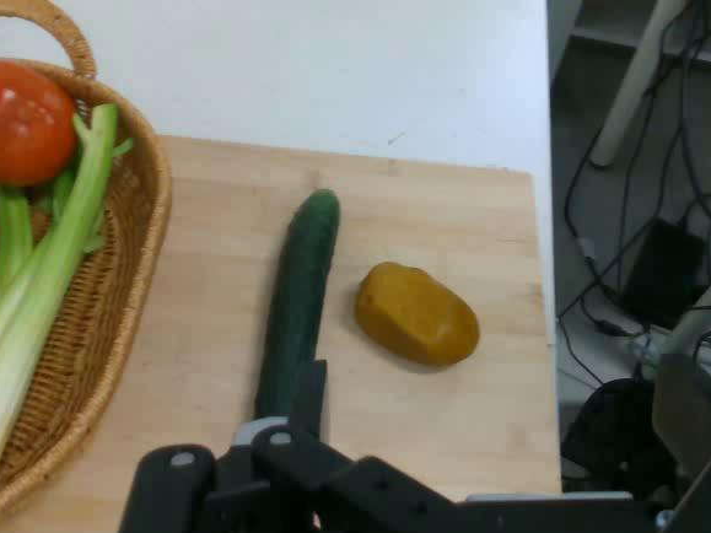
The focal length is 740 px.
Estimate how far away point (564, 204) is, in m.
1.75
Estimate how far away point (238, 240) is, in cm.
58.6
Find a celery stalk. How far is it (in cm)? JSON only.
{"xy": [38, 296], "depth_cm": 47.7}
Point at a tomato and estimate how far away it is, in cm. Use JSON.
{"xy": [20, 119], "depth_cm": 51.4}
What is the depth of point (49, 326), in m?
0.48
